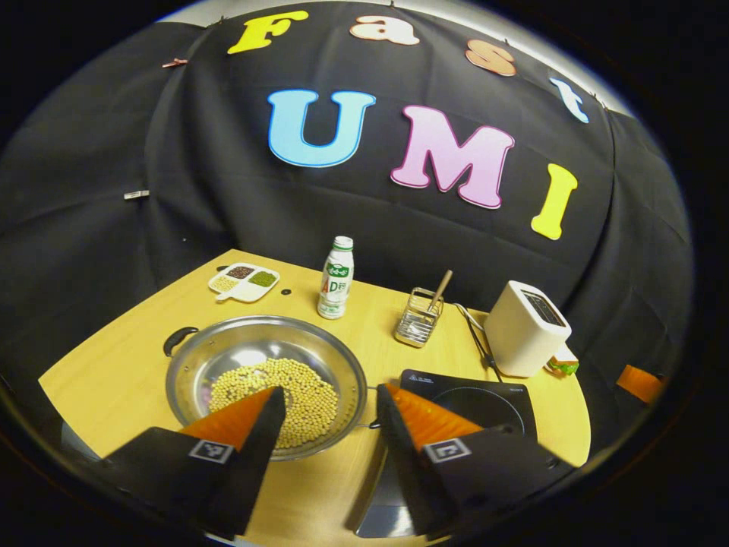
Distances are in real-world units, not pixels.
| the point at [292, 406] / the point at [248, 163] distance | 771 millimetres. |
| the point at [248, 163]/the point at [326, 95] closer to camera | The point at [326, 95]. |
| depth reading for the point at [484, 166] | 641 millimetres. |
